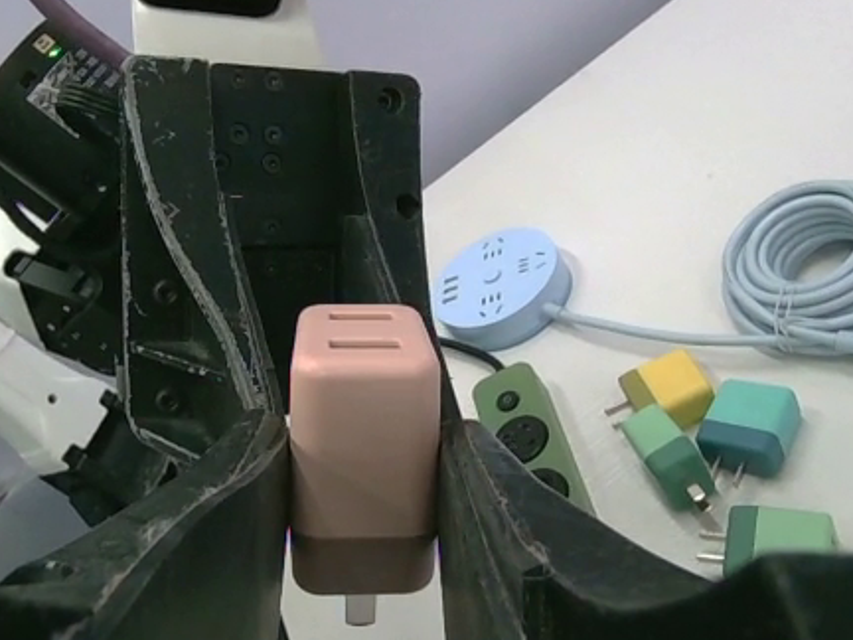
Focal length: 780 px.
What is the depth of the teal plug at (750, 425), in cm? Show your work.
Physical size ≈ 5.0 cm
Edges: (731, 469), (769, 386)
Size in pixels = sqrt((769 - 731)^2 + (469 - 386)^2) = 91 px
Distance from the camera = focal length * physical size / size in pixels = 780 * 5.0 / 91 = 42.9 cm
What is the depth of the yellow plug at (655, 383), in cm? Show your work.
Physical size ≈ 5.3 cm
Edges: (623, 376), (713, 396)
Size in pixels = sqrt((713 - 623)^2 + (396 - 376)^2) = 92 px
Distance from the camera = focal length * physical size / size in pixels = 780 * 5.3 / 92 = 44.9 cm
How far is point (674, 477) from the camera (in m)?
0.411
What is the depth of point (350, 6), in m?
0.766
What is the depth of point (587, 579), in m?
0.070
